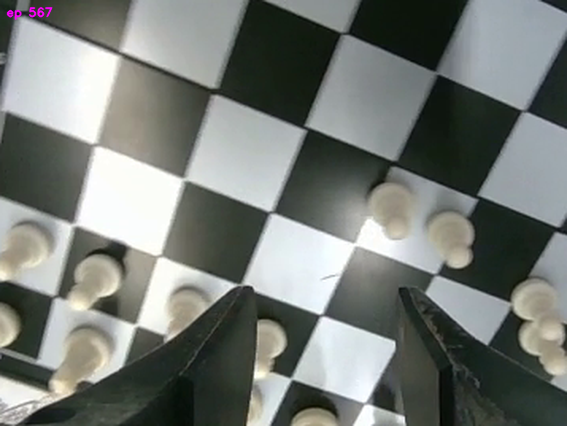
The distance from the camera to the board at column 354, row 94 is 199mm.
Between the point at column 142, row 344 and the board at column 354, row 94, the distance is 125mm.
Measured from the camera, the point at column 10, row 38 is 202mm away.
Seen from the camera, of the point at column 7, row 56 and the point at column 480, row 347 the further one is the point at column 7, row 56.
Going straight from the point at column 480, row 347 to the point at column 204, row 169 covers 131mm.
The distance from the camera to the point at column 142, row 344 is 242mm.
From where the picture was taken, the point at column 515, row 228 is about 212mm away.
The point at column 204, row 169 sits 213mm from the camera.
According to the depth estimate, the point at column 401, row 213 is 197mm from the camera.
